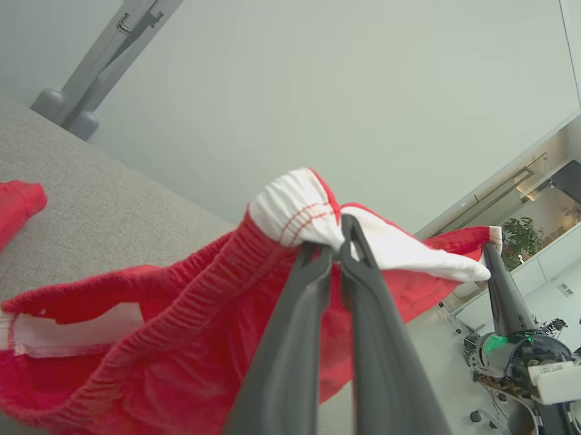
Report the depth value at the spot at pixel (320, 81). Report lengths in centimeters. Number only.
65.1
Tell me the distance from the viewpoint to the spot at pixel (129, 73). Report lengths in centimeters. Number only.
58.7
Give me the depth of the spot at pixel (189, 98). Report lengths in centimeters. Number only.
63.1
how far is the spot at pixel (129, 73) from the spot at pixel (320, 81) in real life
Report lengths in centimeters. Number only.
38.2
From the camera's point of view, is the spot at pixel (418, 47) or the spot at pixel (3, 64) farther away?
spot at pixel (418, 47)
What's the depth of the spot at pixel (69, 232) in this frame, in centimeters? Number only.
27.7
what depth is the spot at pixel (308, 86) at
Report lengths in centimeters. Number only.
65.3
